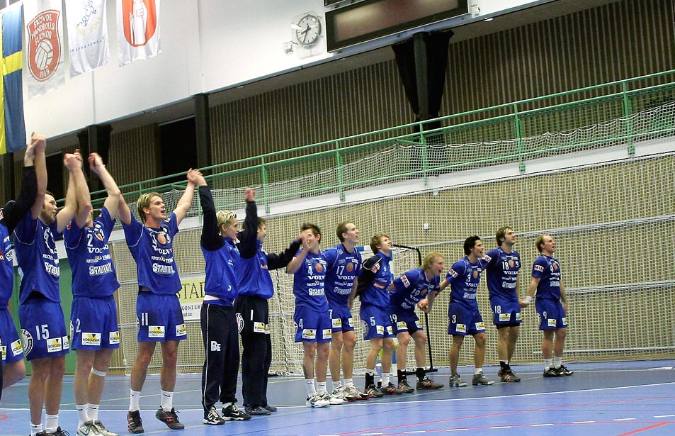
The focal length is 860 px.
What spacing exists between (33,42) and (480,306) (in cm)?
1432

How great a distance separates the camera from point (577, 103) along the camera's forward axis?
1700 centimetres

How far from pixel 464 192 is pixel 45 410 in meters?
12.1

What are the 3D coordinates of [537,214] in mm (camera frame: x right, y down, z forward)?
(3906, -68, 17206)

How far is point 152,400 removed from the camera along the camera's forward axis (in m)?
12.9

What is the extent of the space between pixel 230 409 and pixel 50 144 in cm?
2422

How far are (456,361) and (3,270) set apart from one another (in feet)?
23.0

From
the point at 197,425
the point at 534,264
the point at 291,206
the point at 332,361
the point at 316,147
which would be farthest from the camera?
the point at 316,147

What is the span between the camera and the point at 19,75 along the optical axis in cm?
2358

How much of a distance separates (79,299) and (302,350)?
13304 mm

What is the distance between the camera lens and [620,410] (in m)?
7.25

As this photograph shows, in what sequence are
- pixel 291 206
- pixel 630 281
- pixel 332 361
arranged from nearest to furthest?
pixel 332 361 < pixel 630 281 < pixel 291 206

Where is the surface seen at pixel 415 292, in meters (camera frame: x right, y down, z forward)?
(1.05, 1.01, 11.78)

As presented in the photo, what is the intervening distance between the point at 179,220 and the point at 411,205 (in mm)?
10883

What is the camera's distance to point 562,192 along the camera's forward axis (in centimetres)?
1700

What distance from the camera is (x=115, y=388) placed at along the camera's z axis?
17814 mm

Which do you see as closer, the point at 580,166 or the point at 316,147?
the point at 580,166

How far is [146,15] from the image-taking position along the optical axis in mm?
21535

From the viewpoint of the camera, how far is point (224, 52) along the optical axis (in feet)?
80.0

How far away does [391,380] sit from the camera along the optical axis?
11441 mm

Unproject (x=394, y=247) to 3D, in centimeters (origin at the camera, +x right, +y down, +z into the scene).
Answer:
(116, 62, 1794)

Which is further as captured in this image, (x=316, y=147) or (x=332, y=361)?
(x=316, y=147)

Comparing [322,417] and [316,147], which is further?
[316,147]
